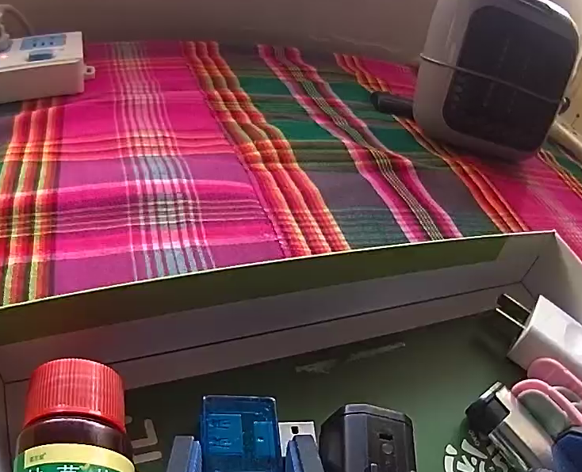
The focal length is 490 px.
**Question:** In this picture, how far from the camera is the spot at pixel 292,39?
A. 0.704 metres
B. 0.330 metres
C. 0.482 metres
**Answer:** C. 0.482 metres

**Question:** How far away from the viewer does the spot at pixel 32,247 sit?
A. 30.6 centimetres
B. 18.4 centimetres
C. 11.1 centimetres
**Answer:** B. 18.4 centimetres

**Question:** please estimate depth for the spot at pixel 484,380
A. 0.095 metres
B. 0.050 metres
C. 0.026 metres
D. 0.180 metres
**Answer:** D. 0.180 metres

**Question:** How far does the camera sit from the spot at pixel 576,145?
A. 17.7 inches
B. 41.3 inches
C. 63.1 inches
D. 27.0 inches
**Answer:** A. 17.7 inches

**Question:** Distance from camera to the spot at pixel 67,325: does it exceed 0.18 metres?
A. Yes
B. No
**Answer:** B. No

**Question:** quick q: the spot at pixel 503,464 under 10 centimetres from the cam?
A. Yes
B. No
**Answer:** B. No

